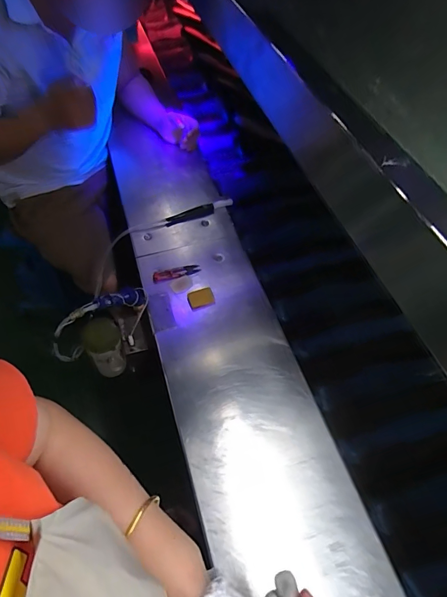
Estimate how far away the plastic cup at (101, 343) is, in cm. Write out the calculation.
Edges: (97, 316), (109, 377)
Actual size across the view ≈ 13.4 cm
Apparent size = √((109 - 97)² + (377 - 316)²) = 62 px
Focal length ≈ 390 px
Depth = focal length · actual size / apparent size = 390 · 13.4 / 62 = 84.3 cm
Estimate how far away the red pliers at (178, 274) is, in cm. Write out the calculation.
Edges: (152, 278), (200, 268)
Actual size across the view ≈ 10.4 cm
Apparent size = √((200 - 152)² + (278 - 268)²) = 49 px
Depth = focal length · actual size / apparent size = 390 · 10.4 / 49 = 82.8 cm
